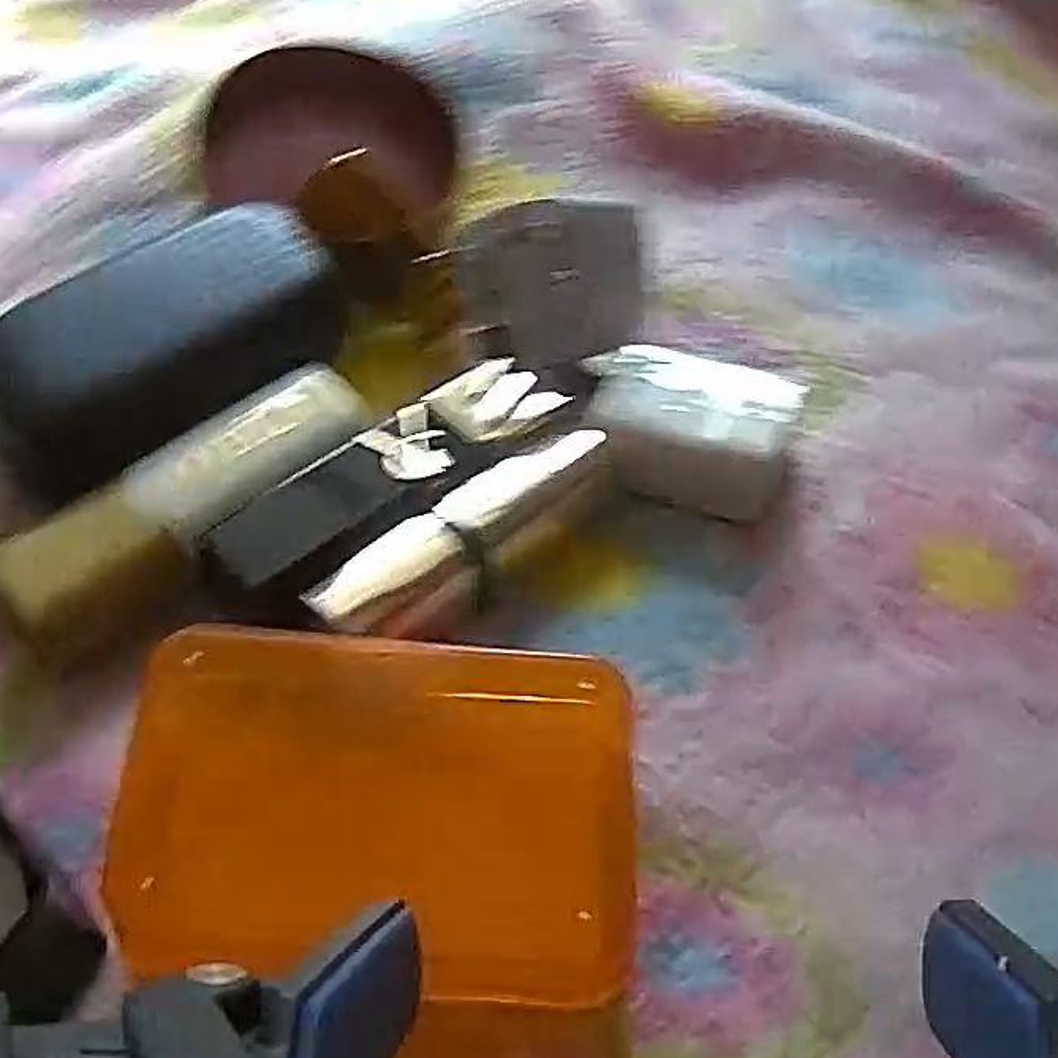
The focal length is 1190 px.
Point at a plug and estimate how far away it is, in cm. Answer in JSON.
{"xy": [559, 269], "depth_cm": 25.2}
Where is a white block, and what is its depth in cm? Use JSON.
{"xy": [701, 427], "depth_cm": 25.0}
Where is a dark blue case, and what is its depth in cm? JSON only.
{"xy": [163, 340], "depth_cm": 22.8}
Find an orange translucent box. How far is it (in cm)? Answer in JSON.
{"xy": [369, 823], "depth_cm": 18.5}
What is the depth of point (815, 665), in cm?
23.8
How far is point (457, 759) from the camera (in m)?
0.192
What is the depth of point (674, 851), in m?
0.211
